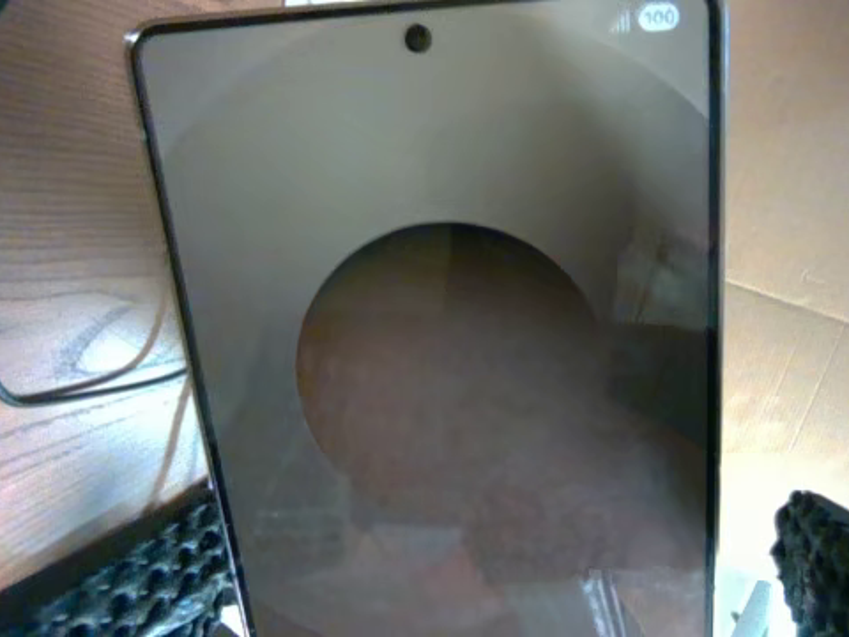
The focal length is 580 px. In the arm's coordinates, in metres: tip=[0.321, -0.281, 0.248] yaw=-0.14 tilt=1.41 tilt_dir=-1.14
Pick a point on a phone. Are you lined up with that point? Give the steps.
Phone: pixel (435, 161)
Where the gripper would land if lowered straight down: (502, 523)
Error right in the picture: about 0.047 m, ignoring height (the point only appears left of the landing spot because of the viewpoint)
Error up in the picture: about 0.023 m
Picture right, in the arm's axes = (cos(yaw), sin(yaw)) = (cos(-0.14), sin(-0.14)) = (0.990, -0.140)
Picture up, in the arm's axes = (-sin(yaw), cos(yaw)) = (0.140, 0.990)
Move = error right * picture right + error up * picture up = 0.047 * (0.990, -0.140) + 0.023 * (0.140, 0.990) = (0.050, 0.016) m
Target = tip + move = (0.321, -0.281) + (0.050, 0.016) = (0.371, -0.265) m
Distance to move = sqrt(0.050^2 + 0.016^2) = 0.052 m
Lined up (within 0.02 m)? 0.052 >= 0.02, so no
